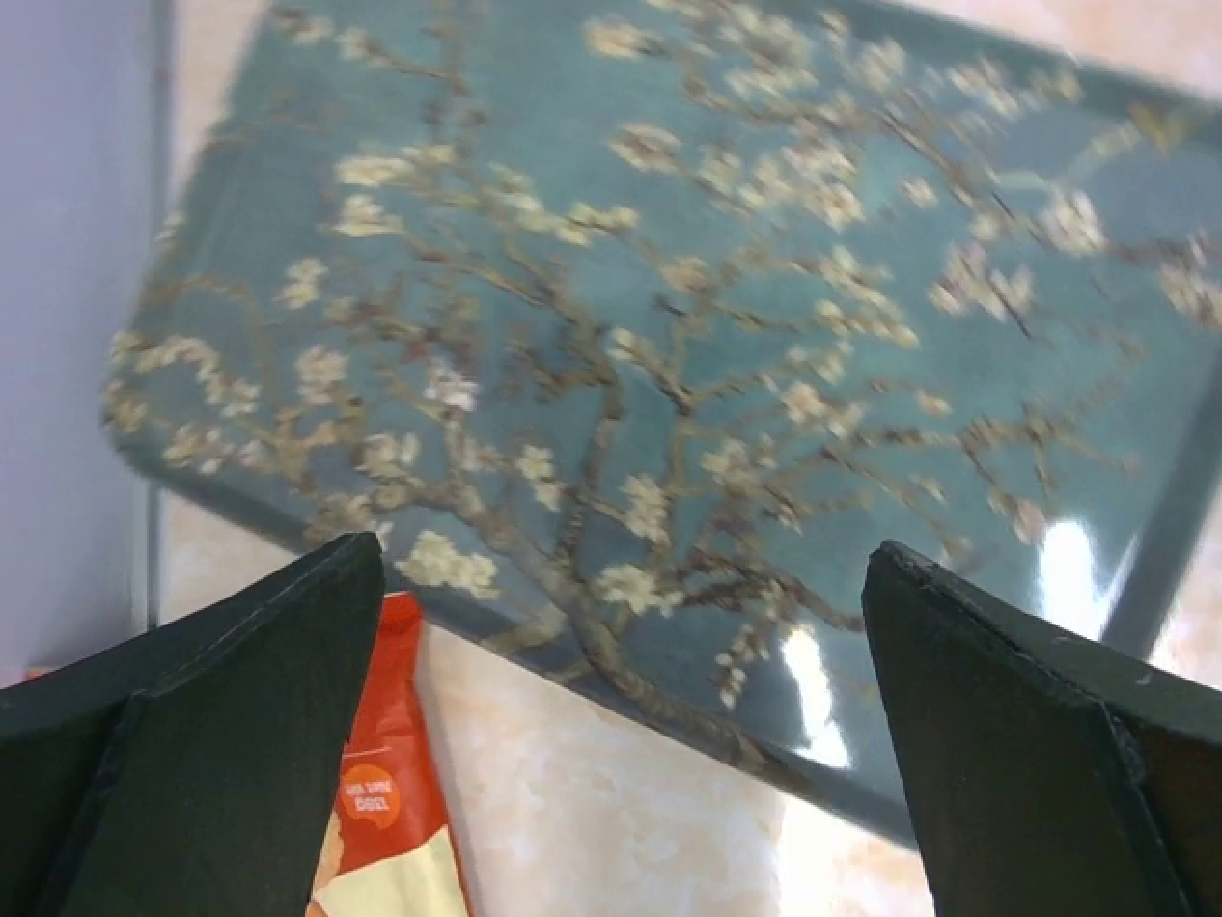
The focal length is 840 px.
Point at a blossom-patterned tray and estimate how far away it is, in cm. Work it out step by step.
Pixel: (676, 290)
Endpoints: (224, 117), (1196, 527)
Apparent size = √((1196 − 224)² + (527 − 117)²) = 1055 px
True size ≈ 45.2 cm
Distance from the camera = focal length × true size / apparent size = 840 × 45.2 / 1055 = 36.0 cm
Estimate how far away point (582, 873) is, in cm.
34.2
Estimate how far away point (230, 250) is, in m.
0.391
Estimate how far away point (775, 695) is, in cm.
33.2
